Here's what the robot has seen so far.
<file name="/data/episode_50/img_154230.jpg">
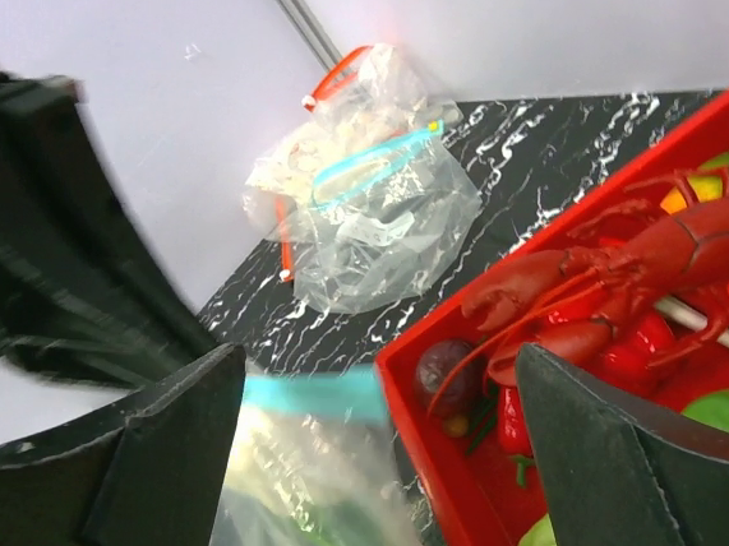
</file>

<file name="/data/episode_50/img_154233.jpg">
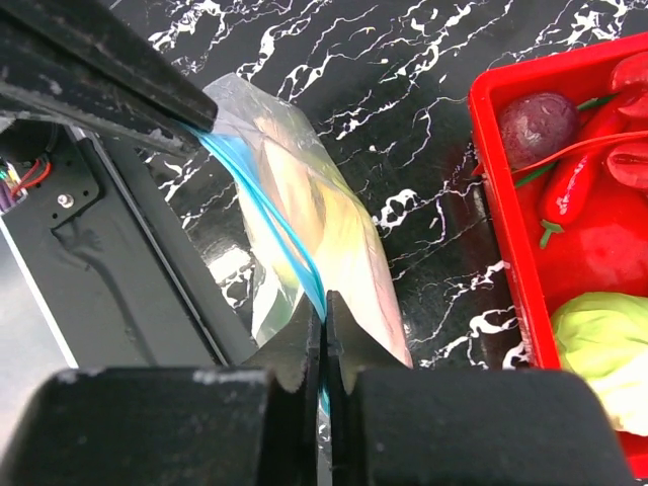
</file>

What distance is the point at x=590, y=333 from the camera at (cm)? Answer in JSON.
{"answer_cm": 26.4}
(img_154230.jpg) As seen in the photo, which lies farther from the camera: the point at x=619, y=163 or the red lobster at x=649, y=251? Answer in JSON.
{"answer": "point at x=619, y=163"}
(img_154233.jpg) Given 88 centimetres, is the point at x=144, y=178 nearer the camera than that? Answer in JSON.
{"answer": true}
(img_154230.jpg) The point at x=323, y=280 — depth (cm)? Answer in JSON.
{"answer_cm": 60.7}
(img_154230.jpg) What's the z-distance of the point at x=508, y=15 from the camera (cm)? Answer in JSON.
{"answer_cm": 60.0}
